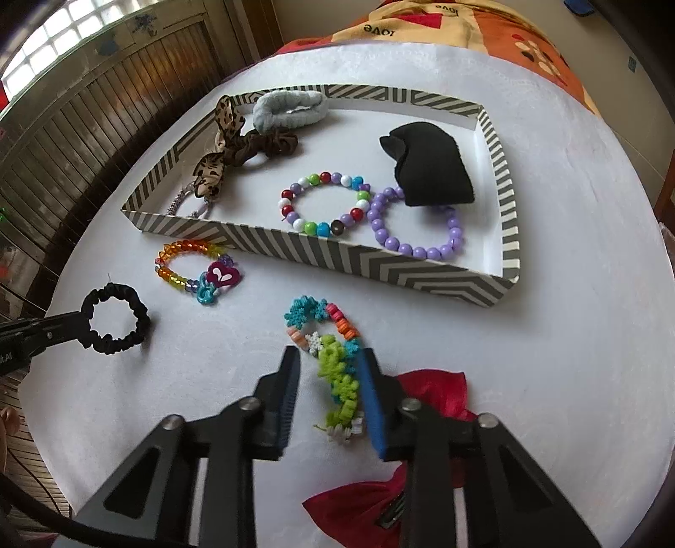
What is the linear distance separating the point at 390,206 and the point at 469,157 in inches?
4.44

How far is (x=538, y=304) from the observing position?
13.1cm

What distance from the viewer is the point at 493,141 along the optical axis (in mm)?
164

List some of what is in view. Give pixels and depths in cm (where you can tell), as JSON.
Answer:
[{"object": "pinkish hair tie", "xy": [185, 202]}, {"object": "green-and-orange charm bracelet", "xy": [337, 374]}, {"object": "pale blue scrunchie", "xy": [291, 107], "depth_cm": 22.5}, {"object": "patterned orange blanket", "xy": [484, 30]}, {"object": "heart charm", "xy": [224, 275], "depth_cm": 17.3}, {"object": "purple bead bracelet", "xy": [416, 250]}]

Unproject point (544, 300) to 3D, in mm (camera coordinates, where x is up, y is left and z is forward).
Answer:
(-9, -150, 131)

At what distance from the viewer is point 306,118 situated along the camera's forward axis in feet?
0.752

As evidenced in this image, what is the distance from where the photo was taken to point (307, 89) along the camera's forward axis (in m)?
0.245

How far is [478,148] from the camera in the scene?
20.0 centimetres

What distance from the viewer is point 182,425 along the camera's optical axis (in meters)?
0.064

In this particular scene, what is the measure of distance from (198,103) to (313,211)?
1.375 feet

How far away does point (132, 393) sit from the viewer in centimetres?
14.4

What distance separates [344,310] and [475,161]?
19.1cm

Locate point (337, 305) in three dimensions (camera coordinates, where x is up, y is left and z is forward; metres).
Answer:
(-0.011, -0.007, 0.153)

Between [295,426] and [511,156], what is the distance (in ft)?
1.014

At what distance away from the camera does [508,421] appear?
106mm

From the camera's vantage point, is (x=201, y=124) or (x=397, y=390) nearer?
(x=397, y=390)

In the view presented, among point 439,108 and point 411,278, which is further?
point 439,108
